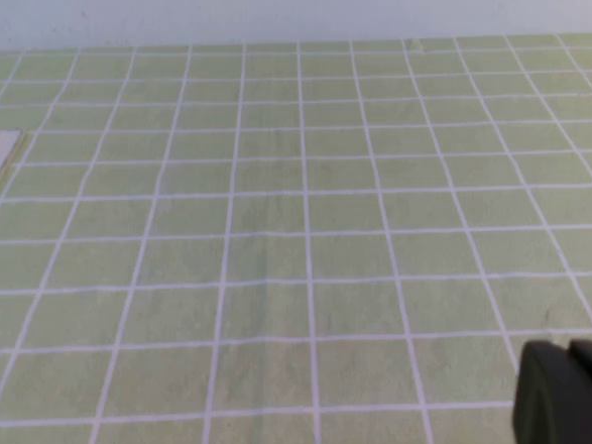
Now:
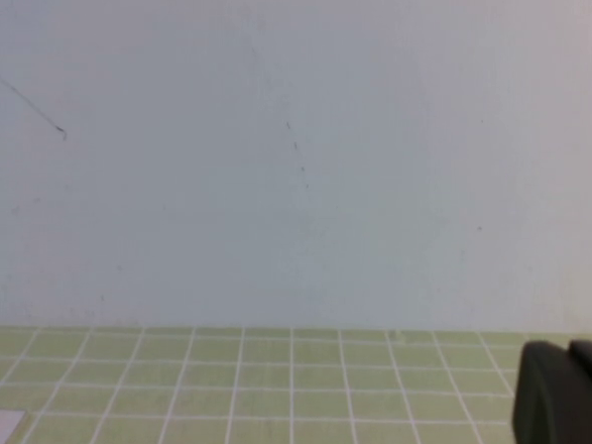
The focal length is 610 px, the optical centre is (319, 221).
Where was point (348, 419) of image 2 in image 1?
[362, 128]
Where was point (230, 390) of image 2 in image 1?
[235, 104]
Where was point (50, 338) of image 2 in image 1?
[37, 61]
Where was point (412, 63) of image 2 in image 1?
out of view
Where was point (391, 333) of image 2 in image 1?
[408, 42]
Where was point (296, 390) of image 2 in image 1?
[305, 102]
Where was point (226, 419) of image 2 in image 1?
[233, 131]
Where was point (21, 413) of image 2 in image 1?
[17, 132]
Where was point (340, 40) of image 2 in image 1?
out of view
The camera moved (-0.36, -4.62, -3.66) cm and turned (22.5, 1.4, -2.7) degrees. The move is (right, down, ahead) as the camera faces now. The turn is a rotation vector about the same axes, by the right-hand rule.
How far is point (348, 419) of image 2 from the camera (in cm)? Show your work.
Same point in image 1: (362, 128)
Lens distortion: small
Corrected for the turn = (362, 128) rotated by (-22.5, -1.4, 2.7) degrees = (346, 373)
Shift in y = 373 − 419 = -46 px
Pixels from centre = 373 − 221 = 152 px
Depth = (focal length × move down − pixels from centre × move ahead) / shift = (610 × (-4.62) − 152 × (-3.66)) / (-46) = (-2818.2 − (-556.32)) / (-46) = -2261.88 / (-46) = 49.2 cm
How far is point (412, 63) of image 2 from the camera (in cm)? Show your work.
Same point in image 1: out of view, so can't triangulate
Depth ≈ 53.6 cm
